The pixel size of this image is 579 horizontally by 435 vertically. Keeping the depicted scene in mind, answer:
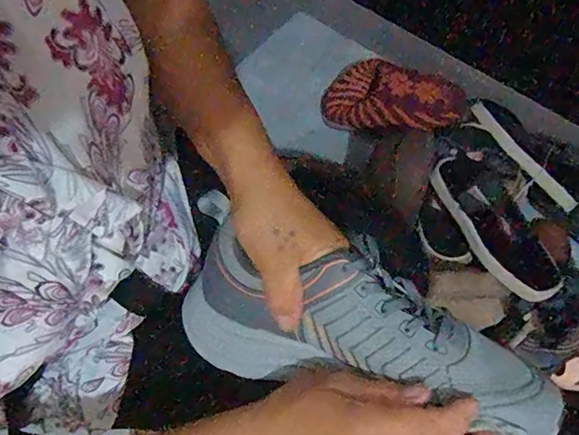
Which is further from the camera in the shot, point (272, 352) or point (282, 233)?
point (272, 352)

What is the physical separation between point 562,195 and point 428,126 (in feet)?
0.697

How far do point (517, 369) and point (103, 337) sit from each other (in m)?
0.316

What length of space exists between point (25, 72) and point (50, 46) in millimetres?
20

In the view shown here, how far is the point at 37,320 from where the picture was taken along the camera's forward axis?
281 mm

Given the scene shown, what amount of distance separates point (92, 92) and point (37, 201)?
72mm

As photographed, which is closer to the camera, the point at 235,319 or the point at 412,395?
the point at 412,395

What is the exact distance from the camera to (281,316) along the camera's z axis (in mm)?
326

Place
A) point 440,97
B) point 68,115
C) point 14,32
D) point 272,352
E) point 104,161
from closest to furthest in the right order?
point 14,32 < point 68,115 < point 104,161 < point 272,352 < point 440,97

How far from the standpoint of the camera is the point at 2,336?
0.867 feet

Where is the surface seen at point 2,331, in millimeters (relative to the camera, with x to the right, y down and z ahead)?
(-155, 61, 263)

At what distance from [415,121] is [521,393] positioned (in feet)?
1.707

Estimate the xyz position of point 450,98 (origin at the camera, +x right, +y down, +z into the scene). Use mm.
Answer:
(247, -183, 747)

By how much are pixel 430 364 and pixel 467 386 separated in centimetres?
2.6

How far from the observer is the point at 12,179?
24.4 cm

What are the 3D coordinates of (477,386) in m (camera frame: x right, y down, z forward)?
(0.119, 0.108, 0.310)

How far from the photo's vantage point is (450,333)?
0.329 metres

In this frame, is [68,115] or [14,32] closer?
[14,32]

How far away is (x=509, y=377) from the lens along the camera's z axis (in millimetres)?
318

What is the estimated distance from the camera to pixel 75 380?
40.1 centimetres

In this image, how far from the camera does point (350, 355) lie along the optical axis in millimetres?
327

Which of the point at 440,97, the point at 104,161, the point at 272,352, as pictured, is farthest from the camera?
the point at 440,97

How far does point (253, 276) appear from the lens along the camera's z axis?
33.8 centimetres
